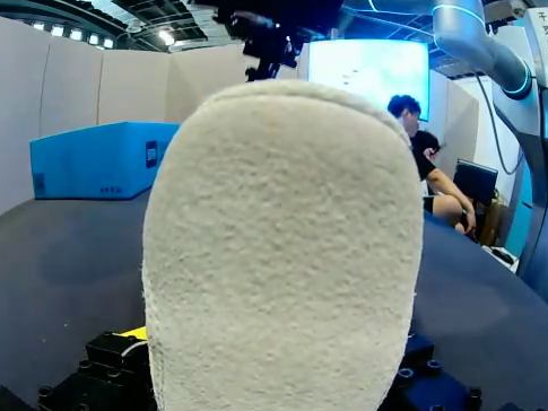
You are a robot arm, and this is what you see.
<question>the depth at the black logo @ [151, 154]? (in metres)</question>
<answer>Around 0.453 m.</answer>
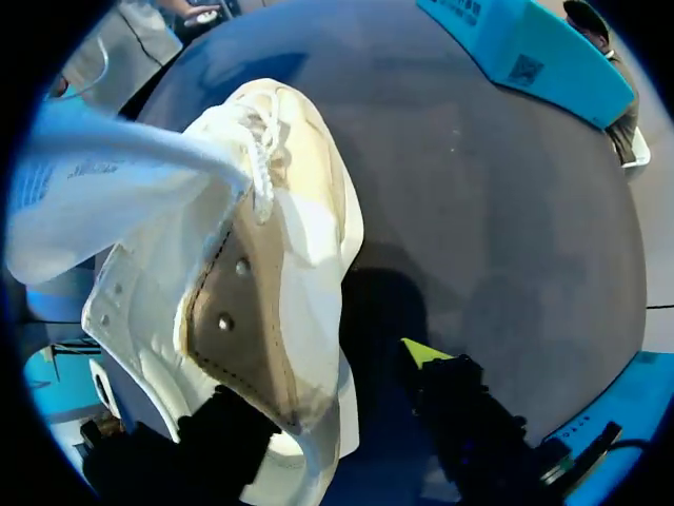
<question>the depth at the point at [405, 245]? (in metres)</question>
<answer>Around 0.146 m.</answer>
